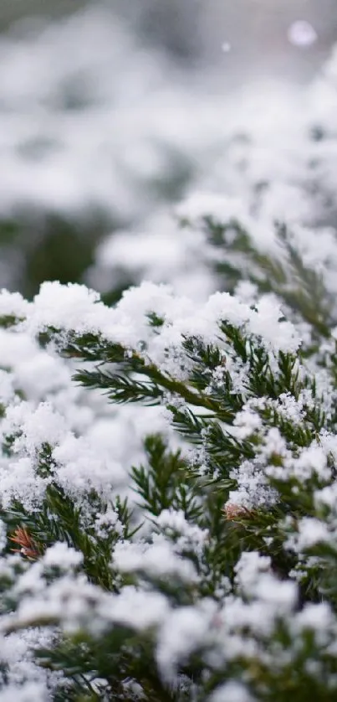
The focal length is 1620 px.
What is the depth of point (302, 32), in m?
2.365
